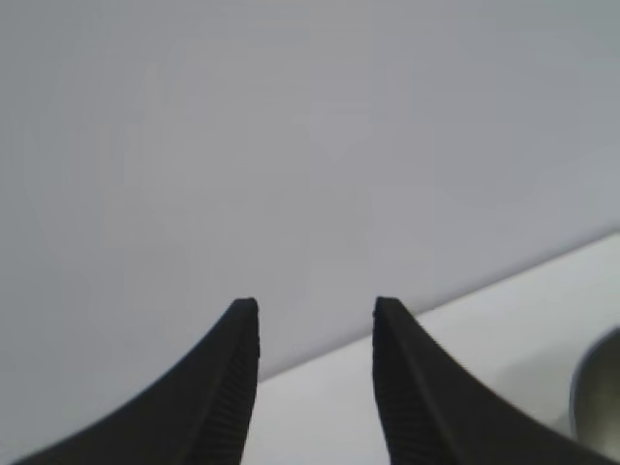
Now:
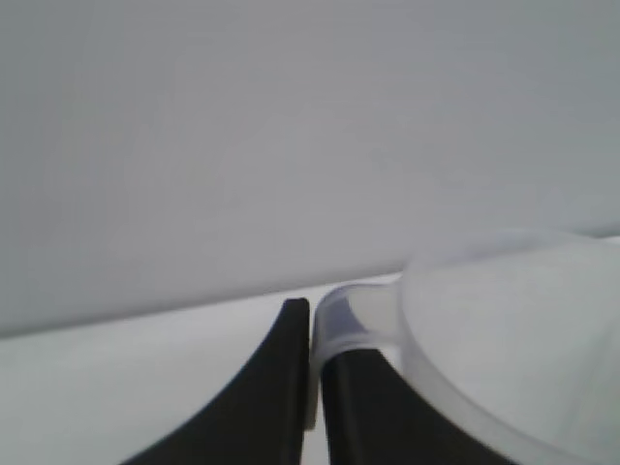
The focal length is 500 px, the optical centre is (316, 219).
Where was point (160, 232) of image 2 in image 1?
[144, 354]
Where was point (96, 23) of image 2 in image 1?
[81, 217]
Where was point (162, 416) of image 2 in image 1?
out of view
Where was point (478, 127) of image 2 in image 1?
[374, 221]
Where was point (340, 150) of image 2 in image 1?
[276, 260]
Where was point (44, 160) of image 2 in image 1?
[47, 321]
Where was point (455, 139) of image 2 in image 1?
[360, 232]
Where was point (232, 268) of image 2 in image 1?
hidden
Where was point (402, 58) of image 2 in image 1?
[307, 190]
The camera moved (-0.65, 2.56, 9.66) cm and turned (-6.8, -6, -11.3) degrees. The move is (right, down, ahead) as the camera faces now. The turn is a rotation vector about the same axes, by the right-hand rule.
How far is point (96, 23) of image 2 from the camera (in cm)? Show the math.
Match in image 1: (81, 217)
Lens distortion: small
Corrected for the turn = (81, 217) rotated by (6.8, 6, 11.3) degrees = (150, 119)
Parallax in y = 119 − 23 = 96 px
Pixels from centre = 119 − 219 = -100 px
Depth = (focal length × move down − pixels from centre × move ahead) / parallax = (500 × 2.56 − (-100) × 9.66) / 96 = (1280 − (-966)) / 96 = 2246 / 96 = 23.4 cm
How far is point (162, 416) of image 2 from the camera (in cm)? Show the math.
Match in image 1: out of view, so can't triangulate
Estimated depth ≈ 28.7 cm
